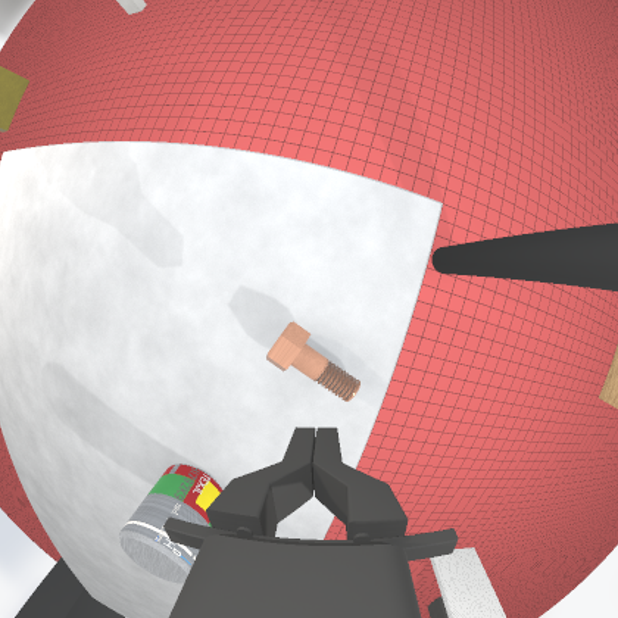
| deeper object, the bolt at (311,362) vs the spot at (390,3) | the spot at (390,3) |
| camera-to-can at (175,501) distance | 19.4 cm |
| the spot at (346,440) depth (from camera) | 23.1 cm |
| measured depth of the spot at (450,211) | 83.4 cm |
| 3D dist the can at (175,501) to the spot at (346,440) | 16.6 cm |
